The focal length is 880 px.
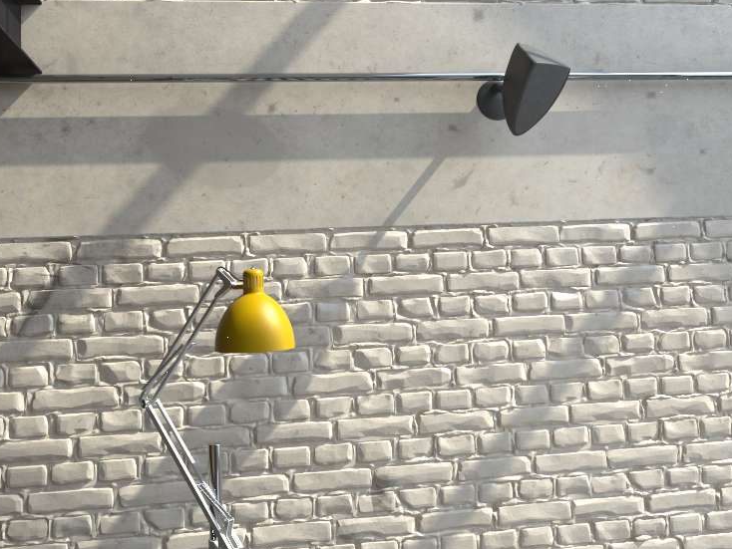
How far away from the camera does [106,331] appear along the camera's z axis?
2843mm

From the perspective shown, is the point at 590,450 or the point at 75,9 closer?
the point at 75,9

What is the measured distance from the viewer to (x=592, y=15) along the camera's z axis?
122 inches

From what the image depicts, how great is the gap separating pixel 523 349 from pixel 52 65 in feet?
6.01

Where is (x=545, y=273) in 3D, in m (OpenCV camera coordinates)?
(0.62, -0.01, 3.08)

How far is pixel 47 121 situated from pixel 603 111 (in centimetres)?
190

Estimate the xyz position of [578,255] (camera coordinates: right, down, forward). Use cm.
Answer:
(74, -7, 310)

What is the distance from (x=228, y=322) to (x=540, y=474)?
1.41 metres

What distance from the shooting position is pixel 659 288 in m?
3.16

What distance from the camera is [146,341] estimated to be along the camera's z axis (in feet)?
9.38

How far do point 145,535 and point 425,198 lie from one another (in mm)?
1405

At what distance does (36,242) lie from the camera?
280cm

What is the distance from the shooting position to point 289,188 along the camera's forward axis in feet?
9.61

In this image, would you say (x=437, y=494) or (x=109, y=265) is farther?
(x=437, y=494)

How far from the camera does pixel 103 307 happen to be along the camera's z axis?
2.84 m

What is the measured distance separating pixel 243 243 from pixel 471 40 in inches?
41.7

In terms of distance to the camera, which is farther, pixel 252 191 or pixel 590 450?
pixel 590 450

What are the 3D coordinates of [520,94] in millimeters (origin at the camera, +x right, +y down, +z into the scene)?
(489, -571, 2760)

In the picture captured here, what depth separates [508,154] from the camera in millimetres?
3053

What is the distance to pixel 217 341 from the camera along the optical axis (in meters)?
2.19

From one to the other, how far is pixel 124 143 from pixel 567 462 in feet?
6.01
